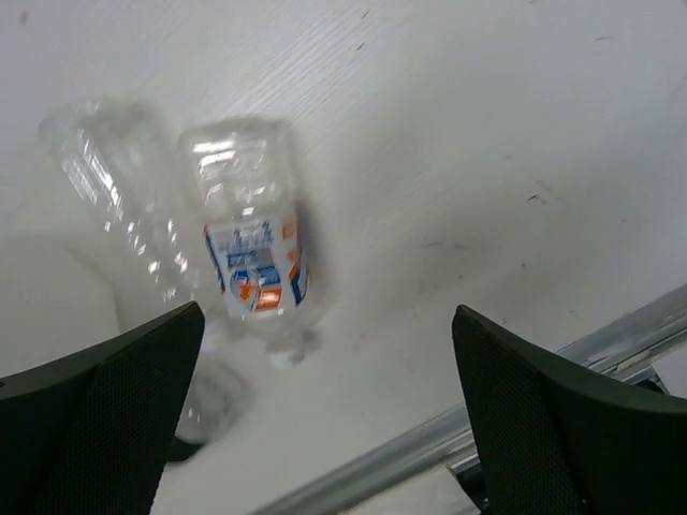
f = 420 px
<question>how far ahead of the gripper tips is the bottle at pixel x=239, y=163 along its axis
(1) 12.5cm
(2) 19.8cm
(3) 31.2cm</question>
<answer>2</answer>
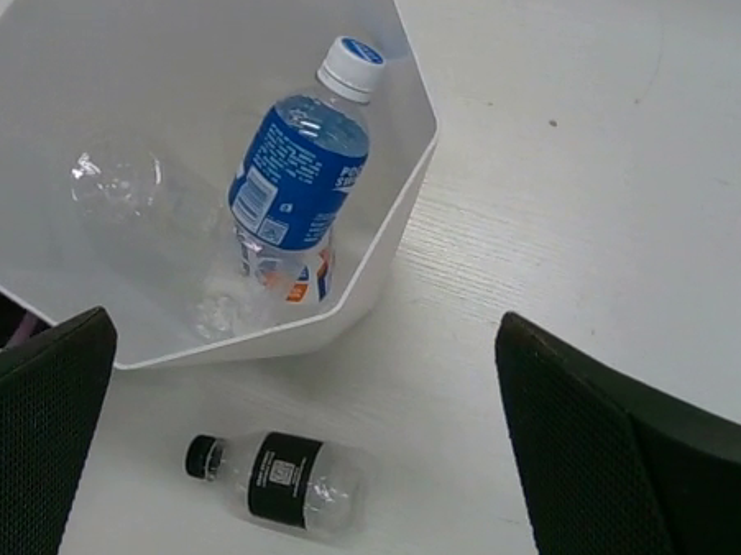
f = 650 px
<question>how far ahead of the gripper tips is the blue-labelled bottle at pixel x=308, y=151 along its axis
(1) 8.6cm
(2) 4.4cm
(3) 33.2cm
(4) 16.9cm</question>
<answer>4</answer>
